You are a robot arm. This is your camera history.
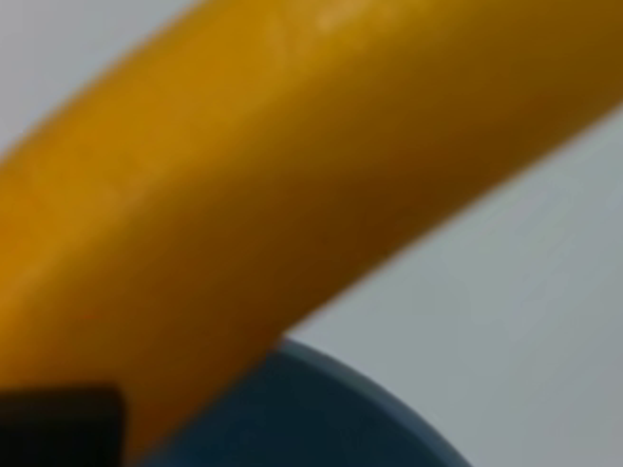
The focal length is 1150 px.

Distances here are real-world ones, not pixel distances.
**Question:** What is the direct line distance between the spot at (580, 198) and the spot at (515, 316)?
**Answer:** 6.3 cm.

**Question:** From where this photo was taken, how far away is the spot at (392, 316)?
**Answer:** 39.4 cm.

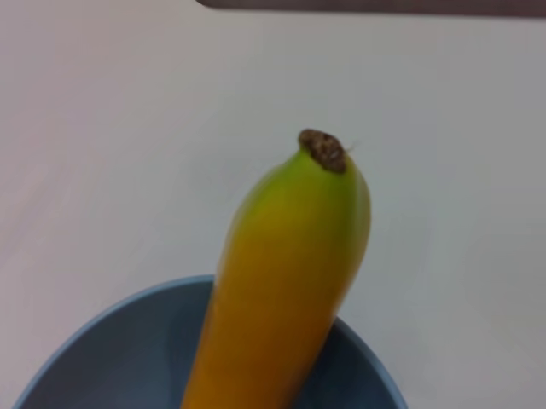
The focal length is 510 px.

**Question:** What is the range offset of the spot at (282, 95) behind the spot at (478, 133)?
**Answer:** 6.1 cm.

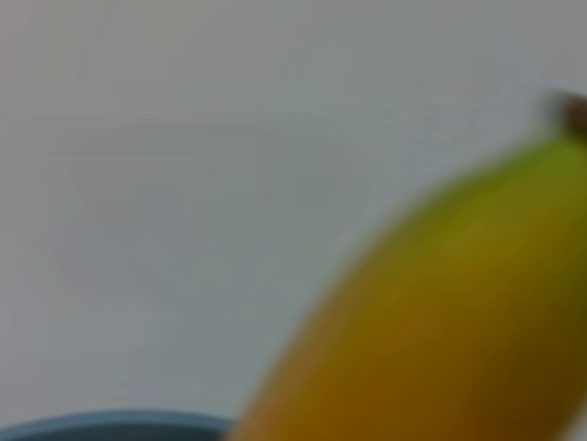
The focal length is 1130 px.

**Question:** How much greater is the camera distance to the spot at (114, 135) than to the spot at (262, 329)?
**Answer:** 4.8 cm.

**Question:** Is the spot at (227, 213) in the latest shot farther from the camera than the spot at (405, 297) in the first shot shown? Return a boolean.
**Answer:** False

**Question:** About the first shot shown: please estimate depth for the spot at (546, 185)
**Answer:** 43.3 cm.

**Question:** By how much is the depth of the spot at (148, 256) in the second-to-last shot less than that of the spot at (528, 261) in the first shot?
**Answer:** 6.7 cm.

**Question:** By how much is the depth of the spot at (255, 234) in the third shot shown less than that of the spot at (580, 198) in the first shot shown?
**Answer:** 10.7 cm.

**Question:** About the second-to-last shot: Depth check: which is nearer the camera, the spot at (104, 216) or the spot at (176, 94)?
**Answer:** The spot at (104, 216).

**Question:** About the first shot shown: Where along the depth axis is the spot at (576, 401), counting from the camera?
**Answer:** 36.2 cm.

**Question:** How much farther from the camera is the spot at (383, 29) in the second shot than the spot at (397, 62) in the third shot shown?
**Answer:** 8.1 cm.

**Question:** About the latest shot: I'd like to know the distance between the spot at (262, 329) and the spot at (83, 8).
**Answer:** 14.6 cm.

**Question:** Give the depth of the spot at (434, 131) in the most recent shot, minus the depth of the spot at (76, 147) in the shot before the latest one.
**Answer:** -7.9 cm.

